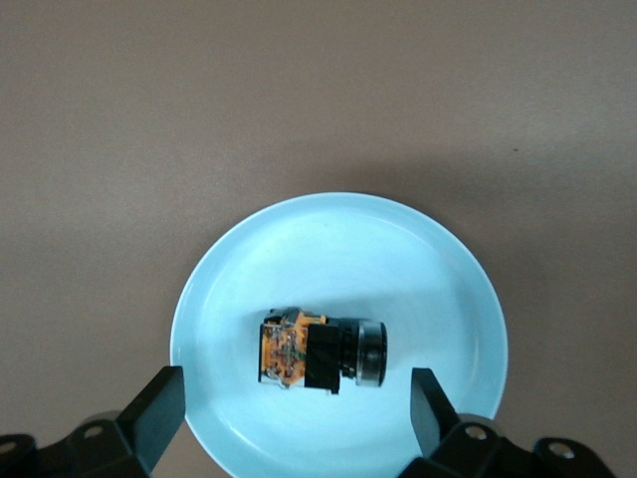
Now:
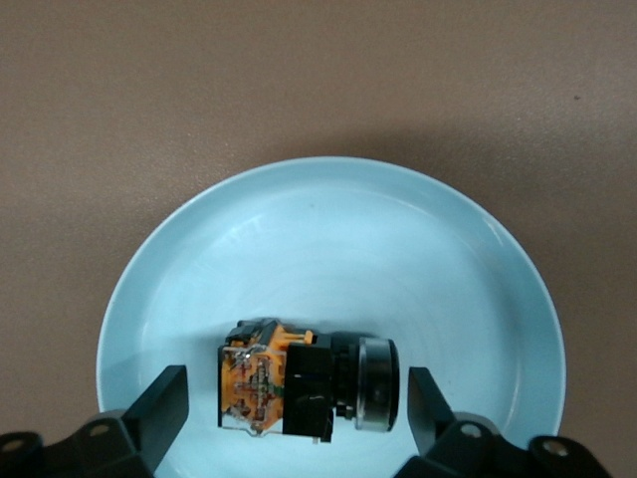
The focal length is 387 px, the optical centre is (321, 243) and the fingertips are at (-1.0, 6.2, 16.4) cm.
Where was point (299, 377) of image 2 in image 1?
[316, 346]
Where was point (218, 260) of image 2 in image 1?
[256, 264]
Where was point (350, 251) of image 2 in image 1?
[353, 258]
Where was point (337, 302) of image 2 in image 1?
[343, 294]
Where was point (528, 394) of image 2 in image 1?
[483, 364]
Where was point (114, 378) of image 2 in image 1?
[183, 350]
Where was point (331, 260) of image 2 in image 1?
[339, 264]
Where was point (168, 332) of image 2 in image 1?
[220, 316]
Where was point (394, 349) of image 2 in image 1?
[384, 328]
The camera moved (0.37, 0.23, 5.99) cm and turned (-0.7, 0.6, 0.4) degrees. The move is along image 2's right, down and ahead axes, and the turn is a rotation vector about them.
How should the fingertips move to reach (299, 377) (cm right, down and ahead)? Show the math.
Match in image 1: (316, 346)
Lens distortion: small
Corrected for the turn = (316, 346) rotated by (0.7, -0.6, -0.4) degrees = (313, 341)
Disparity in y = 341 - 377 = -36 px
Pixels from centre = 341 - 243 = 98 px
Depth = (focal length · move down - pixels from centre · move ahead) / disparity = (387 · 0.23 - 98 · 5.99) / (-36) = (89.01 - 587.02) / (-36) = -498.01 / (-36) = 13.8 cm
Right of the camera = (x - centre x) · depth / focal length = (299 - 321) · 13.8 / 387 = -0.8 cm
Down from the camera = (y - centre y) · depth / focal length = (377 - 243) · 13.8 / 387 = 4.8 cm
Offset = (right, down, depth) - fingertips = (-0.8, 4.8, 13.8) - (-1.0, 6.2, 16.4) = (0.2, -1.4, -2.6) cm
Between the fingers? maybe
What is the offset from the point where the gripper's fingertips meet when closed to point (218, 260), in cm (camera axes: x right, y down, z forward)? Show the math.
Match in image 1: (256, 264)
Lens distortion: small
Corrected for the turn = (256, 264) rotated by (0.7, -0.6, -0.4) degrees = (252, 260)
Disparity in x = 252 - 218 = 34 px
Pixels from centre = 252 - 321 = -69 px
Depth = (focal length · move right - pixels from centre · move ahead) / disparity = (387 · 0.37 - (-69) · 5.99) / 34 = (143.19 - (-413.31)) / 34 = 556.5 / 34 = 16.4 cm
Right of the camera = (x - centre x) · depth / focal length = (218 - 321) · 16.4 / 387 = -4.4 cm
Down from the camera = (y - centre y) · depth / focal length = (260 - 243) · 16.4 / 387 = 0.7 cm
Offset = (right, down, depth) - fingertips = (-4.4, 0.7, 16.4) - (-1.0, 6.2, 16.4) = (-3.4, -5.5, 0.0) cm
Between the fingers? no
